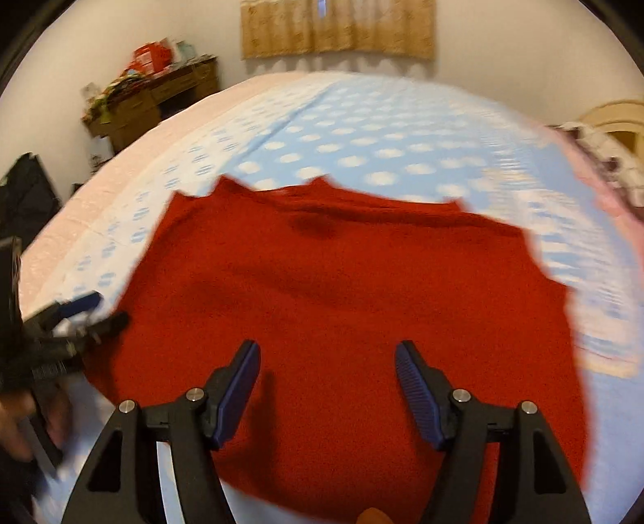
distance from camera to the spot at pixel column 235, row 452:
4.0 inches
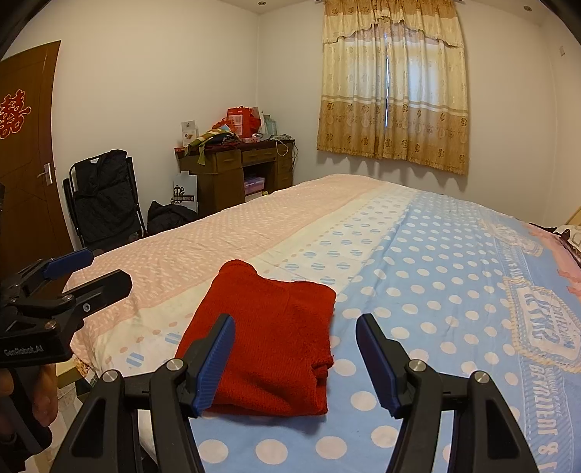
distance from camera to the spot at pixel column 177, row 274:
18.1 inches
